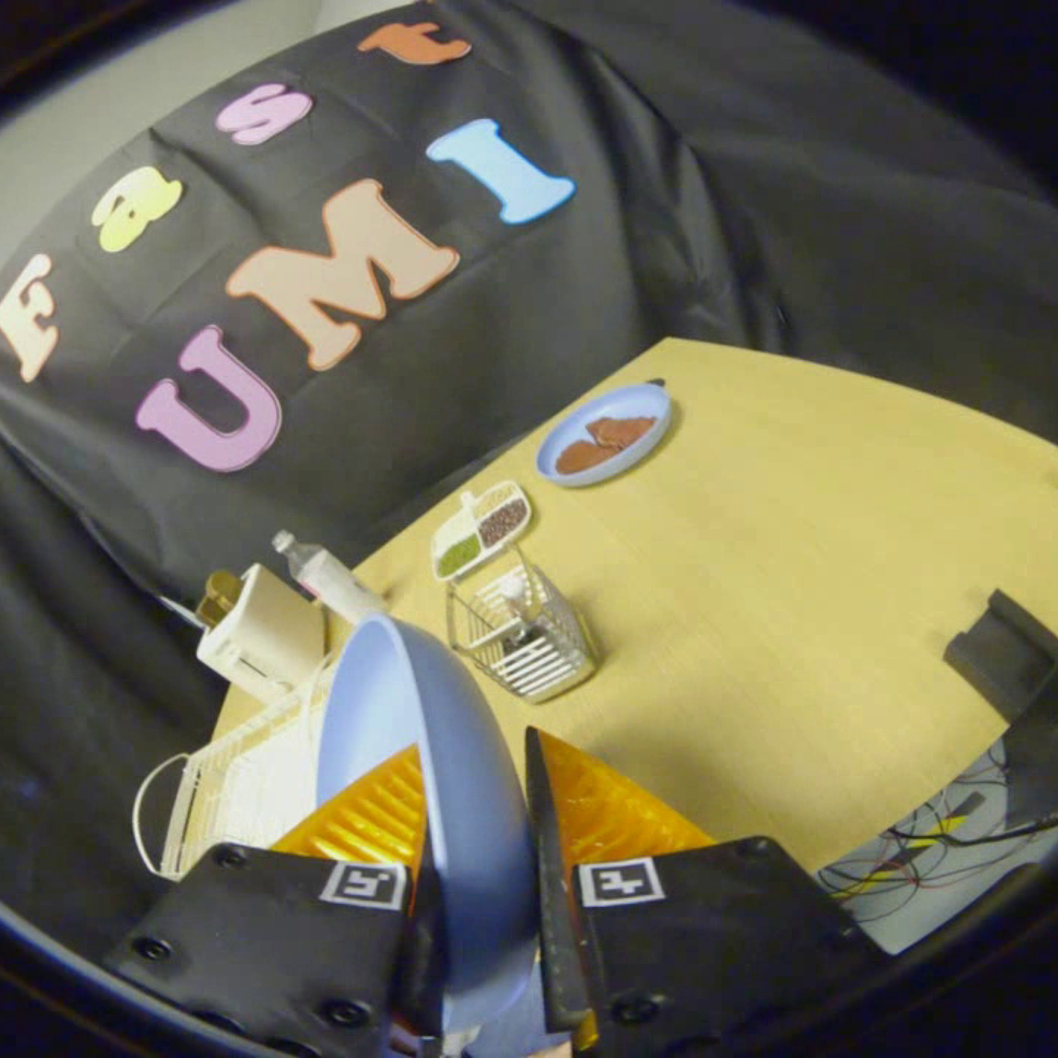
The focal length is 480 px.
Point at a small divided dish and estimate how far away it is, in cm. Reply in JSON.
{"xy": [481, 531], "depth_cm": 66.0}
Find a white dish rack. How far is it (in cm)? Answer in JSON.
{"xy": [235, 785], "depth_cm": 52.4}
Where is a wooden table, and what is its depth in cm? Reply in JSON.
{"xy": [811, 587], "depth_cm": 31.2}
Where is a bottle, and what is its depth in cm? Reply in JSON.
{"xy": [325, 575], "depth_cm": 61.0}
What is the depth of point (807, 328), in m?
0.74
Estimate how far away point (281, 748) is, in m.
0.54
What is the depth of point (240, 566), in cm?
101.2
